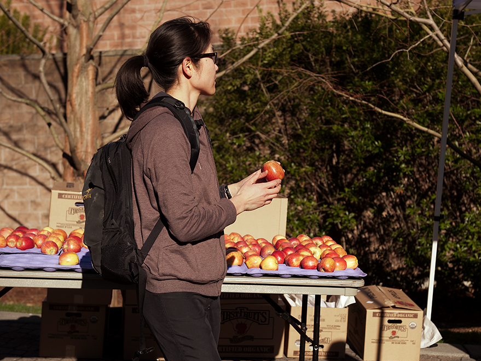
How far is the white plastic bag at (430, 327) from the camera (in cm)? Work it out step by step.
Endpoints: (426, 308), (422, 348)
Physical size ≈ 37.1 cm
Size in pixels = √((426 − 422)² + (348 − 308)²) = 40 px
Focal length ≈ 490 px
Depth = focal length × physical size ÷ size in pixels = 490 × 37.1 ÷ 40 = 454.5 cm
